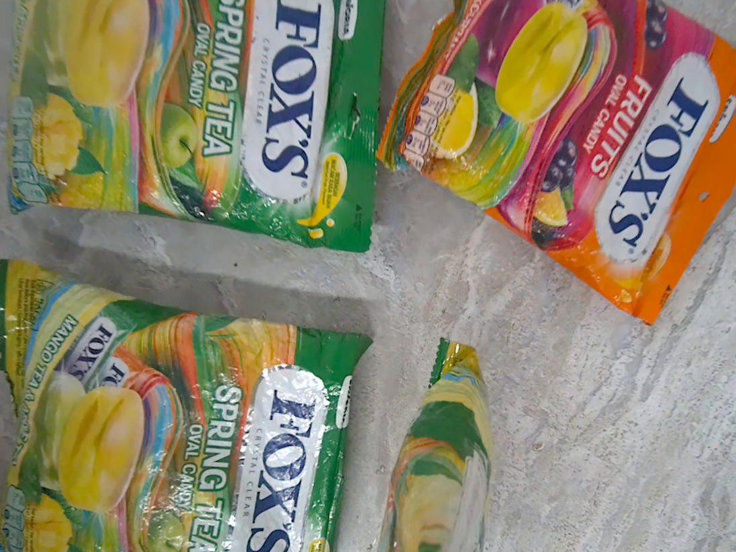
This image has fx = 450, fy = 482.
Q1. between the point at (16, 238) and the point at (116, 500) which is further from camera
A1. point at (16, 238)

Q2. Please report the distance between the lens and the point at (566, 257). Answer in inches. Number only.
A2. 8.4

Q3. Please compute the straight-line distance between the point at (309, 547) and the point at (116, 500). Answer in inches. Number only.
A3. 3.3

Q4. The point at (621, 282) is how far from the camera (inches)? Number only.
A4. 8.3

